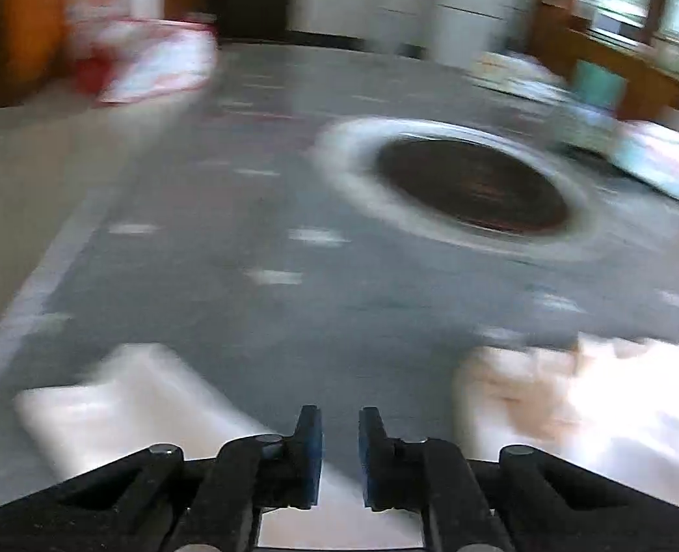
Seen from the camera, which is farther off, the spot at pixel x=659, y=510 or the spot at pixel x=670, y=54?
spot at pixel x=670, y=54
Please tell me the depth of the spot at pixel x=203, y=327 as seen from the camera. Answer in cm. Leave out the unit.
26.9
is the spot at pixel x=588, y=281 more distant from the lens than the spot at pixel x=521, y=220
no
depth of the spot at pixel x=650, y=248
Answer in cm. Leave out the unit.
42.7
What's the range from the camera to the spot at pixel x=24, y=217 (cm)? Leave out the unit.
154.1
